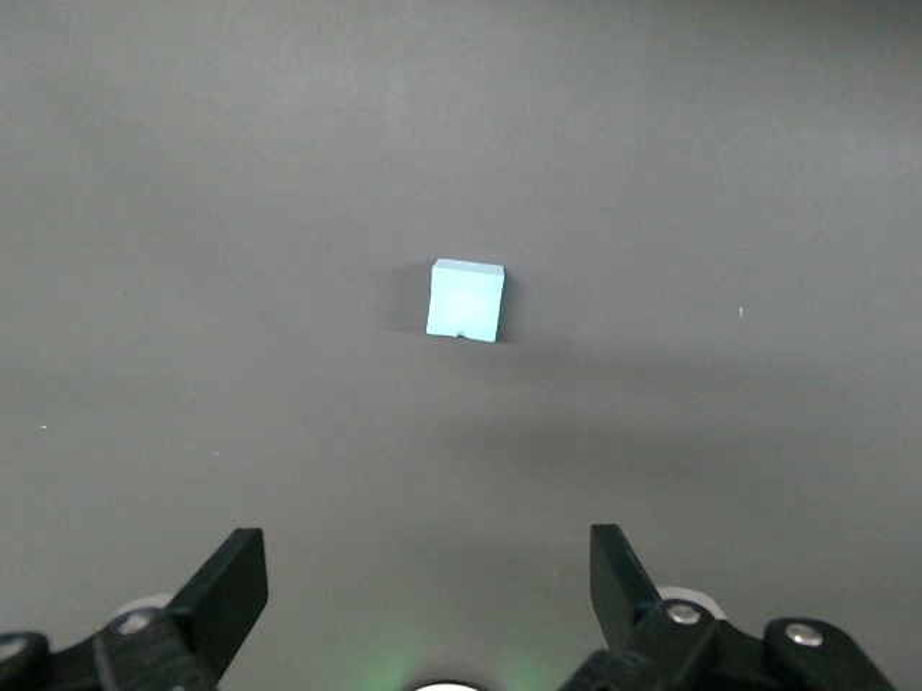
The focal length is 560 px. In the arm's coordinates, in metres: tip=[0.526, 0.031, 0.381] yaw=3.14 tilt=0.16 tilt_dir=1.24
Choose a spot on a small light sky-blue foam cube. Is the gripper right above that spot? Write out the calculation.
Small light sky-blue foam cube: pixel (466, 298)
Going straight down, the gripper lands at: (473, 327)
Gap right in the picture ≈ -0.007 m
Gap up in the picture ≈ 0.027 m
Picture right, in the arm's axes = (cos(yaw), sin(yaw)) = (cos(3.14), sin(3.14)) = (-1.000, 0.002)
Picture up, in the arm's axes = (-sin(yaw), cos(yaw)) = (-0.002, -1.000)
Move = gap right × picture right + gap up × picture up = -0.007 × (-1.000, 0.002) + 0.027 × (-0.002, -1.000) = (0.007, -0.027) m
Goal = tip + move = (0.526, 0.031) + (0.007, -0.027) = (0.533, 0.004) m
Distance to move = √(0.007² + (-0.027)²) = 0.028 m
Lined up (within 0.02 m)? 0.028 ≥ 0.02, so no
